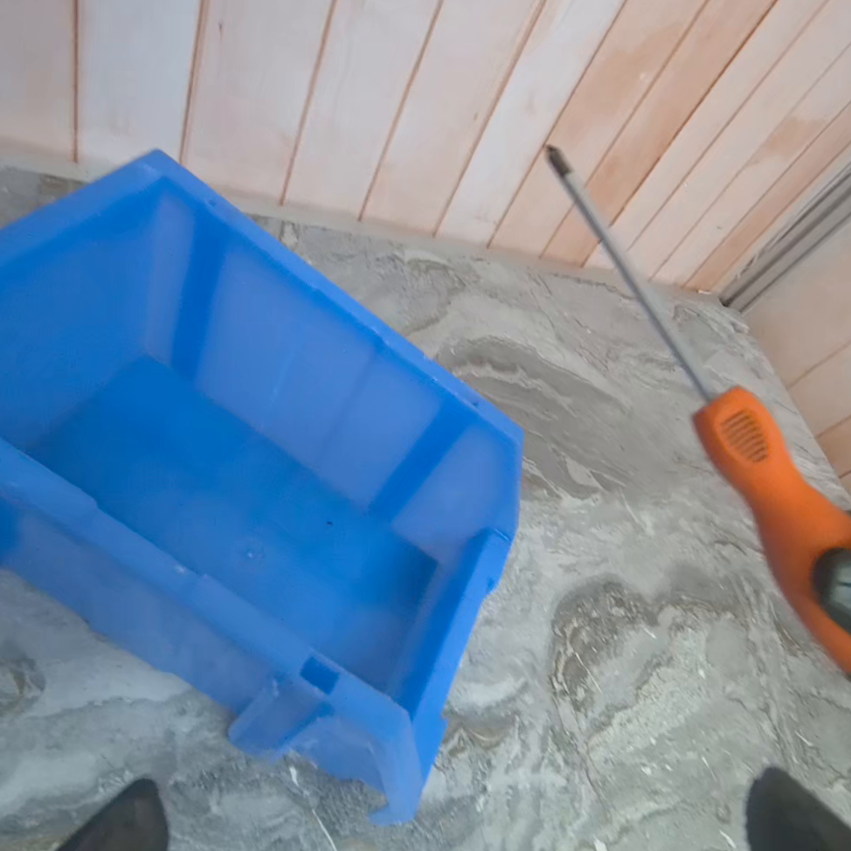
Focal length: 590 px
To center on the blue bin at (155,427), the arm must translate left.
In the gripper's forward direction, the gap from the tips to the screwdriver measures 0.095 m.
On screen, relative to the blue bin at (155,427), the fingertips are lower.
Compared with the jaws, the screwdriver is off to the right.
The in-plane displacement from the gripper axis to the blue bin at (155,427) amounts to 0.158 m left and 0.035 m down.
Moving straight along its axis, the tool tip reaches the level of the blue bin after 0.229 m.
